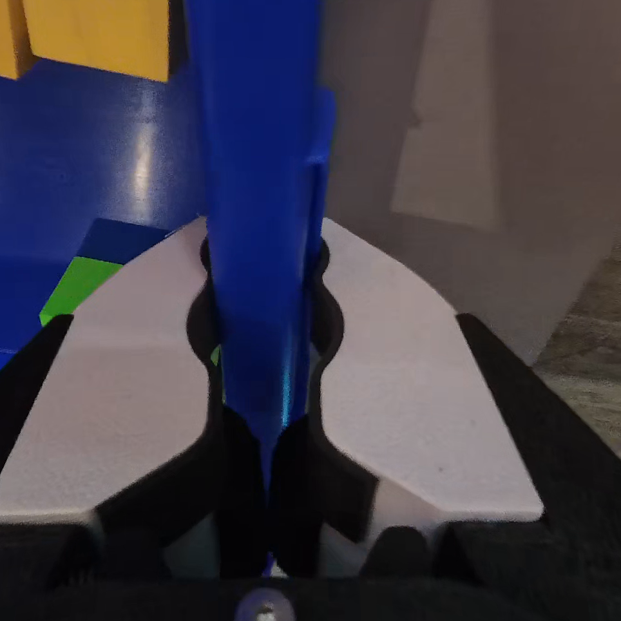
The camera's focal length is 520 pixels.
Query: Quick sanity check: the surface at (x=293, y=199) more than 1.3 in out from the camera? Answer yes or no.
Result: yes
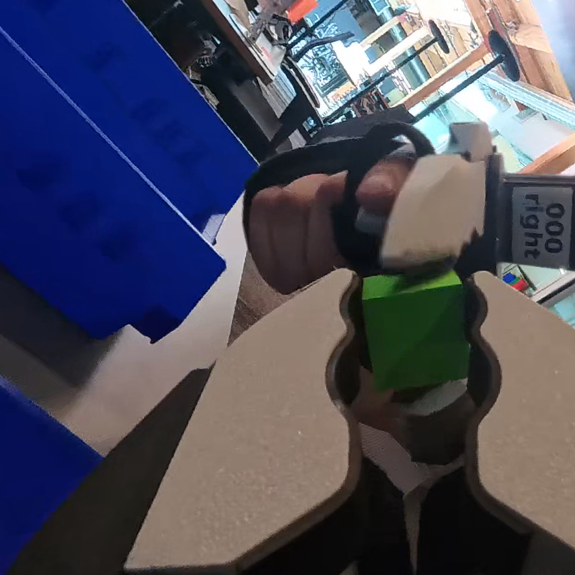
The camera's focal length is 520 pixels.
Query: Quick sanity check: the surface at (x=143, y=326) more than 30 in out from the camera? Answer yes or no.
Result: no
